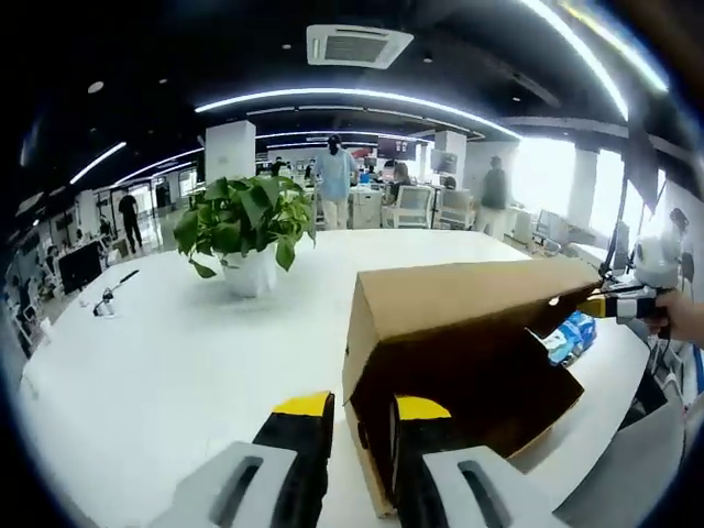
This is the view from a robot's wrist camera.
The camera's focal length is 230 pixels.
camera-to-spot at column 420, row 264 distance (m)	0.7
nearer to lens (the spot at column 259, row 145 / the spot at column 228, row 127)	spot at column 228, row 127
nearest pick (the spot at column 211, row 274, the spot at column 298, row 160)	spot at column 211, row 274
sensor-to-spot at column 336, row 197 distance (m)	2.6
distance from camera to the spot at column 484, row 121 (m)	3.3
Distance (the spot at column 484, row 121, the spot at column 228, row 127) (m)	5.5
